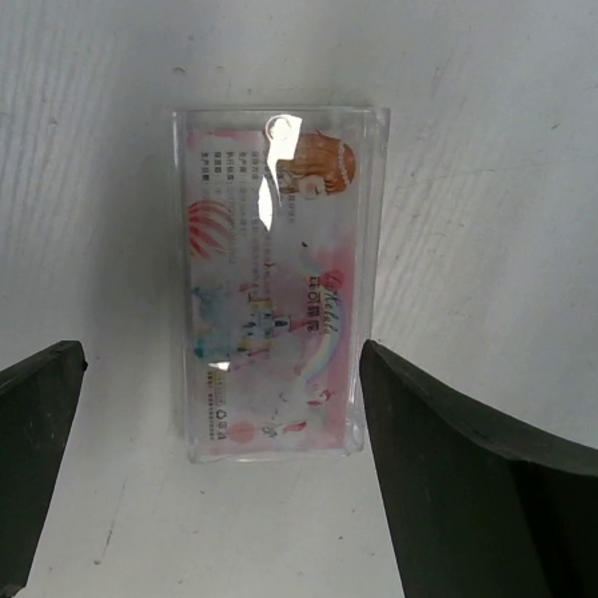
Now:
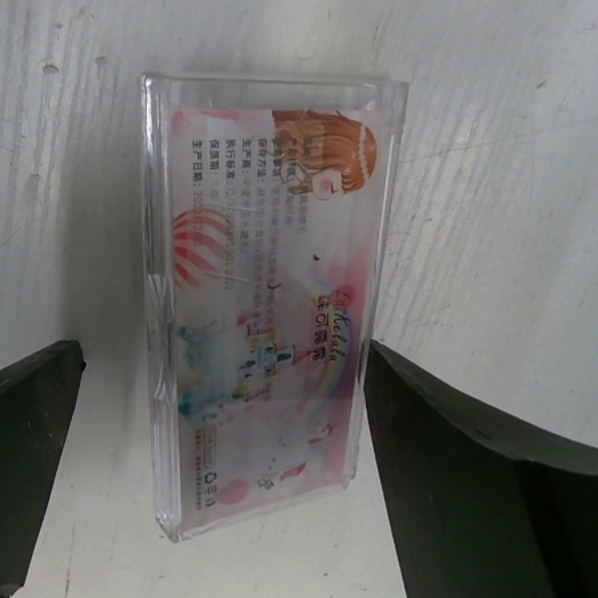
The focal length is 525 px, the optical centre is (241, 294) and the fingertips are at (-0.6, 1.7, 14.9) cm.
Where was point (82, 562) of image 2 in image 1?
[126, 514]
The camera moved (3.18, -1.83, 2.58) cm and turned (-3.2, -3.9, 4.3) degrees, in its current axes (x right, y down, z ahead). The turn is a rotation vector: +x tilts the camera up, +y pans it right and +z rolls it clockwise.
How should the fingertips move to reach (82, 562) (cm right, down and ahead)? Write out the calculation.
Match in image 1: (126, 514)
Lens distortion: small
Without the rotation = (126, 514) rotated by (3.2, 3.9, -4.3) degrees = (180, 484)
Shift in x = 180 − 82 = 98 px
Pixels from centre = 180 − 241 = -61 px
Depth = (focal length × move right − pixels from centre × move ahead) ÷ shift = (525 × 3.18 − (-61) × 2.58) ÷ 98 = (1669.5 − (-157.38)) ÷ 98 = 1826.88 ÷ 98 = 18.6 cm
Right of the camera = (x − centre x) × depth ÷ focal length = (82 − 241) × 18.6 ÷ 525 = -5.6 cm
Down from the camera = (y − centre y) × depth ÷ focal length = (562 − 294) × 18.6 ÷ 525 = 9.5 cm
From the fingertips = (right, down, depth) − fingertips = (-5.6, 9.5, 18.6) − (-0.6, 1.7, 14.9) = (-5.0, 7.8, 3.7) cm
Would closing now pinch that exact spot? no
